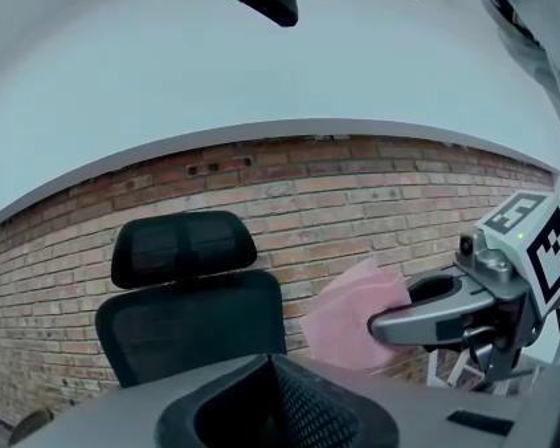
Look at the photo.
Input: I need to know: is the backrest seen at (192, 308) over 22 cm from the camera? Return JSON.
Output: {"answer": true}
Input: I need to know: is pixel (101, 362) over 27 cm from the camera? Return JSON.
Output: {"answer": true}
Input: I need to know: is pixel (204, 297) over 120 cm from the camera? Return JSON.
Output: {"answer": false}
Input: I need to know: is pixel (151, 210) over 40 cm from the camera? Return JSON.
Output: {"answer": true}
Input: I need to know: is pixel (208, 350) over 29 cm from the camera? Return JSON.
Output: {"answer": true}
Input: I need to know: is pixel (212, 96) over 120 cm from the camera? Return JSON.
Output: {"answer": false}
